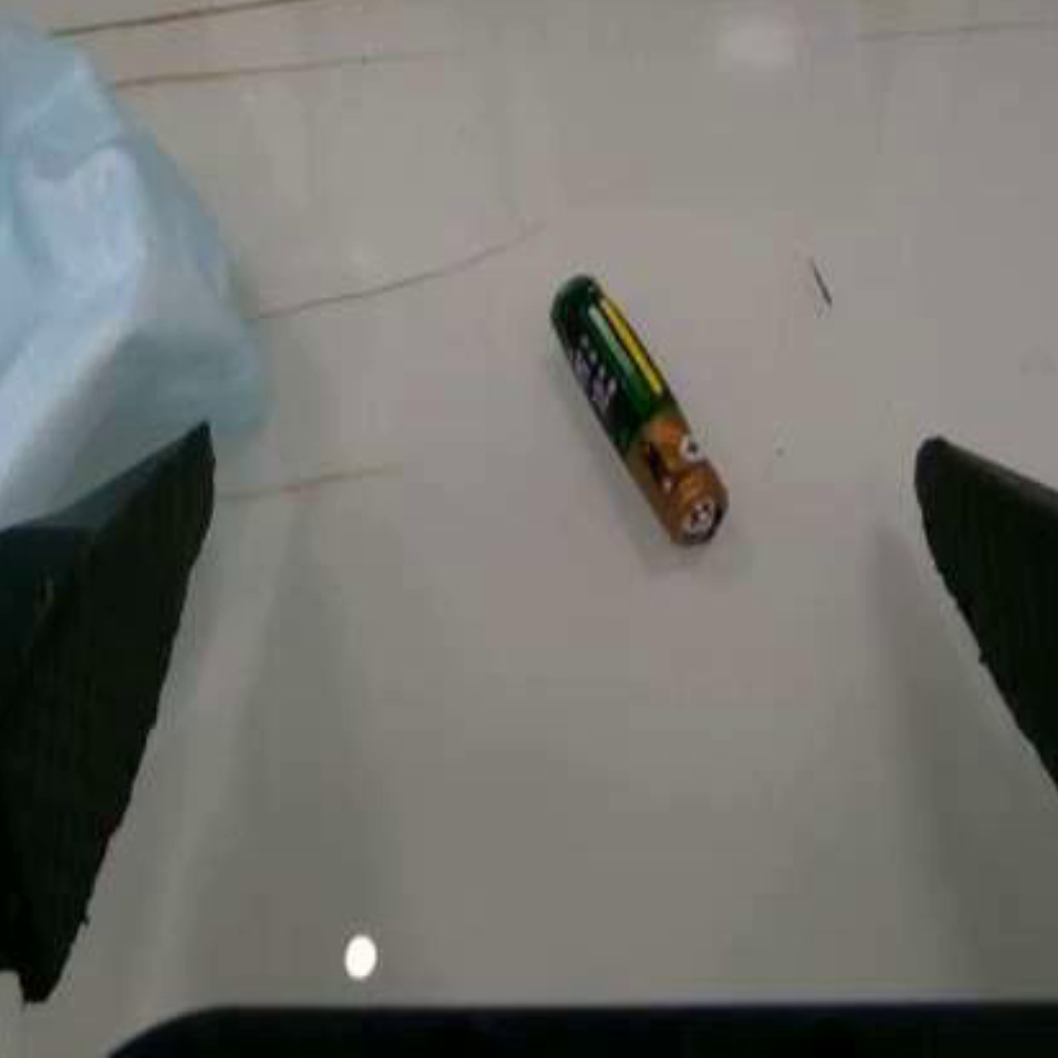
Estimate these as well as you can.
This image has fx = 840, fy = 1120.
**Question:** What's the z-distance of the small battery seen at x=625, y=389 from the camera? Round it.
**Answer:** 13 cm.

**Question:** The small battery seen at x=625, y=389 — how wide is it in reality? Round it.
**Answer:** 1 cm.

